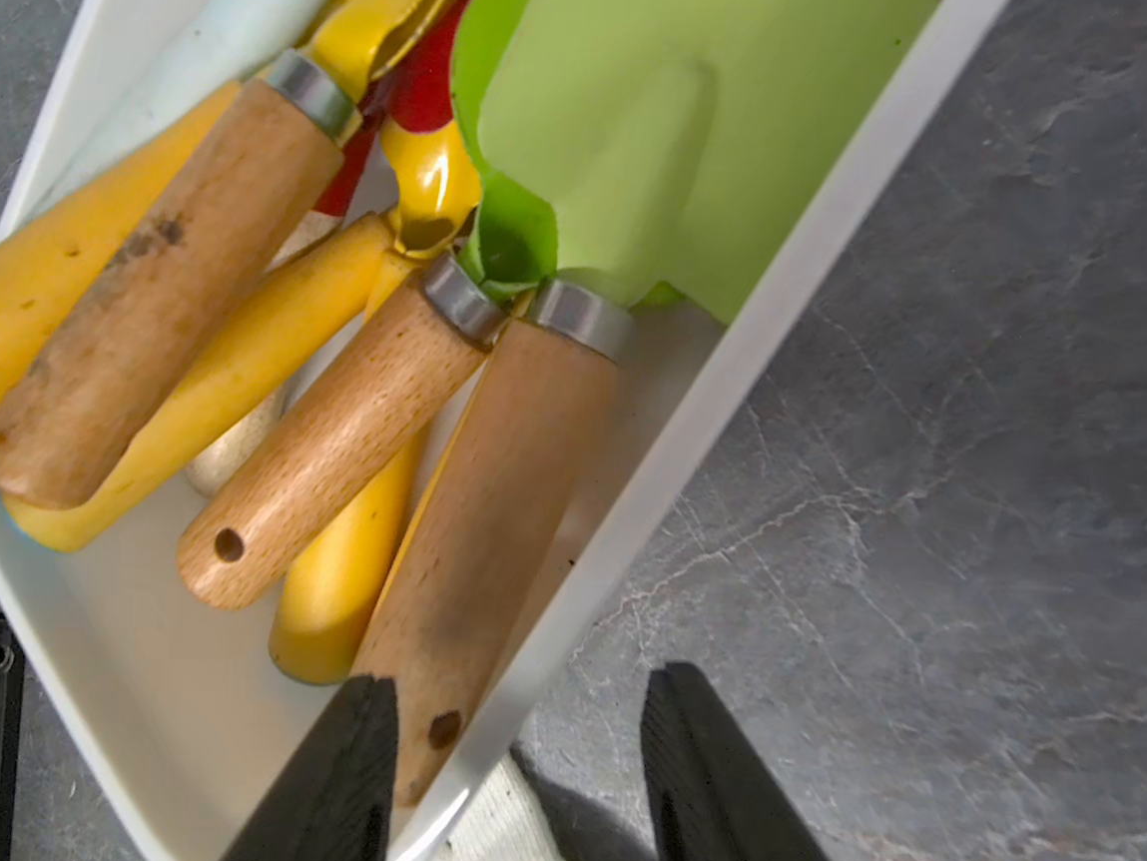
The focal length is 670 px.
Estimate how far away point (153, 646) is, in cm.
15.6
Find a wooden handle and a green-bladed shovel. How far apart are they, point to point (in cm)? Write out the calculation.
Wooden handle: pixel (487, 490), depth ≈ 11.7 cm
Green-bladed shovel: pixel (715, 22), depth ≈ 11.7 cm
Gap across the image ≈ 8.6 cm
Depth gap = 11.7 − 11.7 = 0.0 cm
Straight-line distance = √(gap across the image² + depth gap²) = √(8.6² + 0.0²) = 8.6 cm
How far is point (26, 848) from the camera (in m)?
0.26
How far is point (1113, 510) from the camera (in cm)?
12.1
